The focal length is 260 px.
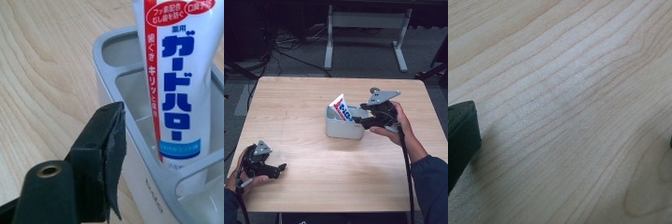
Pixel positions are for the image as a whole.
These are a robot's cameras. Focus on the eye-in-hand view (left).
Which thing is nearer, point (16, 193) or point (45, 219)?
point (45, 219)

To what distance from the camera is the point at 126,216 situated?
0.231 m

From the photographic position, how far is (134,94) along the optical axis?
0.189 metres

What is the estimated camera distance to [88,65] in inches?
12.79

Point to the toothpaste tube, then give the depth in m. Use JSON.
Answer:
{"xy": [180, 69], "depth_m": 0.145}

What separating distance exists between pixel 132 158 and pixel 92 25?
0.249 m

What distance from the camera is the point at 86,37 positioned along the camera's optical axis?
35.2 centimetres

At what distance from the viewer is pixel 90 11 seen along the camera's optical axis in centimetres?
38.1

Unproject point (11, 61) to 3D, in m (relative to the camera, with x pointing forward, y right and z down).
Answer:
(0.329, -0.113, -0.059)

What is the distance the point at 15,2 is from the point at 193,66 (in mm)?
328

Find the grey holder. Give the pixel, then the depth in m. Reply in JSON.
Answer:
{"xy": [215, 212], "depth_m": 0.207}

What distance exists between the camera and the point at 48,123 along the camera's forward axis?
0.926 feet

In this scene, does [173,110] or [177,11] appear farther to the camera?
[173,110]

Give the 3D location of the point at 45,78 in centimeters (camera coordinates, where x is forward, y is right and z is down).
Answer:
(31.4, -7.3, -3.8)

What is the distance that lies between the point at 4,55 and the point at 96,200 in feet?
0.982

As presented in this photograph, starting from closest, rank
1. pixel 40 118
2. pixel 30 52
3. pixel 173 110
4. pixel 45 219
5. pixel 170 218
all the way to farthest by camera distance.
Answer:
1. pixel 45 219
2. pixel 170 218
3. pixel 173 110
4. pixel 40 118
5. pixel 30 52

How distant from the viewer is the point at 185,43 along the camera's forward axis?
13.8 cm

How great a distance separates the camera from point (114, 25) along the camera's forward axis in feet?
1.199

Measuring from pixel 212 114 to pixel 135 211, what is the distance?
0.364 feet
